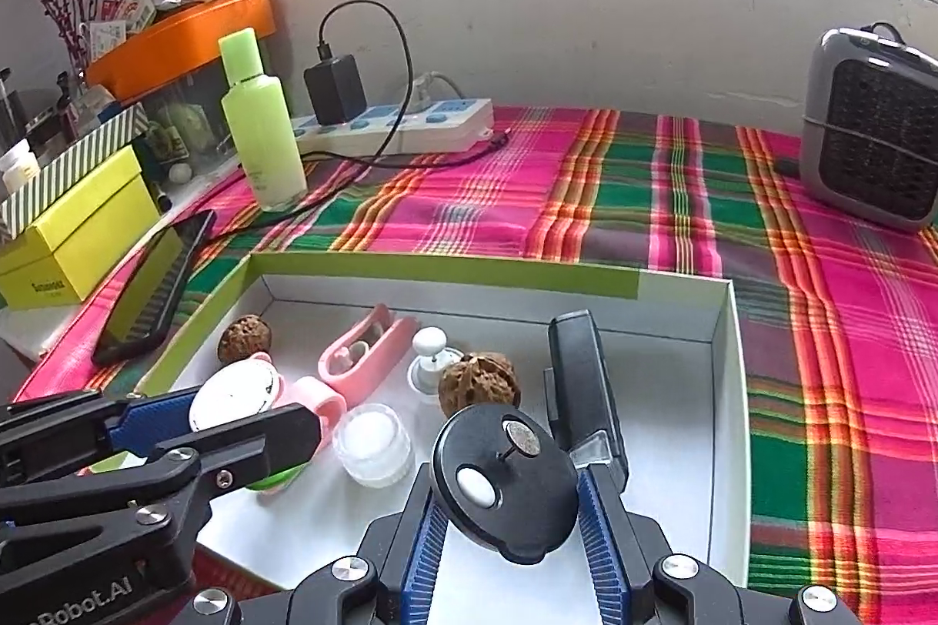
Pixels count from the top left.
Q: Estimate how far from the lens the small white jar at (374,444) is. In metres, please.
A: Roughly 0.159 metres.
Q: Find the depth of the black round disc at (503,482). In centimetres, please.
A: Around 10.8 centimetres.
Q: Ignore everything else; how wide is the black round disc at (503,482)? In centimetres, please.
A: Looks like 4.0 centimetres.
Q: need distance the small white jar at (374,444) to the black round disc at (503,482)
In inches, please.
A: That's roughly 2.7 inches.
